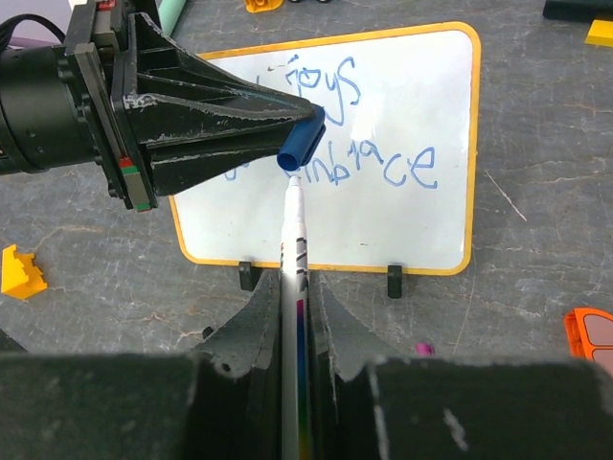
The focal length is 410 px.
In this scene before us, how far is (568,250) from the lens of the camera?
1.267 ft

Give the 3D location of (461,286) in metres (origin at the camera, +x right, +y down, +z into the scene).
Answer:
(0.148, 0.054, 0.396)

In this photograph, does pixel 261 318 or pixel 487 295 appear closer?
pixel 261 318

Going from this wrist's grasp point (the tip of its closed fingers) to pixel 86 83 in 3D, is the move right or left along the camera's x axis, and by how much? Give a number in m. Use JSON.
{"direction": "left", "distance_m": 0.085}

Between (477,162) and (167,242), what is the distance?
371 mm

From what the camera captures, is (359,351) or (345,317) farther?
(345,317)

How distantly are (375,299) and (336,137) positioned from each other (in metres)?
0.164

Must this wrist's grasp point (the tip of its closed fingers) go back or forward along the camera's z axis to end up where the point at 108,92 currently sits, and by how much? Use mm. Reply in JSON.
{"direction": "forward", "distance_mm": 22}

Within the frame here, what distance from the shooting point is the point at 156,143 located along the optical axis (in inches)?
7.13

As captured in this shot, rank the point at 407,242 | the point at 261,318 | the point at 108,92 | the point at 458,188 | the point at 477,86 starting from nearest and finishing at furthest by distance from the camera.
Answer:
1. the point at 261,318
2. the point at 108,92
3. the point at 477,86
4. the point at 458,188
5. the point at 407,242

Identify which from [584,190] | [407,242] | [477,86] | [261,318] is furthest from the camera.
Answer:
[584,190]

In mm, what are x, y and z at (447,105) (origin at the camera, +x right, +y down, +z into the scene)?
(109, -96, 320)

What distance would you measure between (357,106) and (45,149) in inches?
9.14

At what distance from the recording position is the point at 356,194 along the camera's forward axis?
1.215 ft

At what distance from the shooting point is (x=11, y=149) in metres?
0.185

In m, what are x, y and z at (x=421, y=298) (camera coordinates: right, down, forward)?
(0.112, 0.066, 0.400)

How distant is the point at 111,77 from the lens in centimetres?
18.3

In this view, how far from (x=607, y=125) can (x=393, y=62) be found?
0.887 feet

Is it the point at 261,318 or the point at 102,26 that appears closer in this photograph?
the point at 261,318

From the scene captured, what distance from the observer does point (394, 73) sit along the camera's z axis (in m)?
0.323

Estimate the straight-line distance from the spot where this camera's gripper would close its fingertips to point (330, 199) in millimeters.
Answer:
237

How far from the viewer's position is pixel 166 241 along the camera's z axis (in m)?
0.506

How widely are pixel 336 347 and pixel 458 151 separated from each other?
0.292 m

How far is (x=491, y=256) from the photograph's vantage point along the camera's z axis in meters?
0.401

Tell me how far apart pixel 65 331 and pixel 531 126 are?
582 mm

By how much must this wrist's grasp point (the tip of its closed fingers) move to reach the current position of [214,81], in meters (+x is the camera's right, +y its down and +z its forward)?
(-0.043, -0.092, 0.057)

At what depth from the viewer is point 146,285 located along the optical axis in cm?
48.6
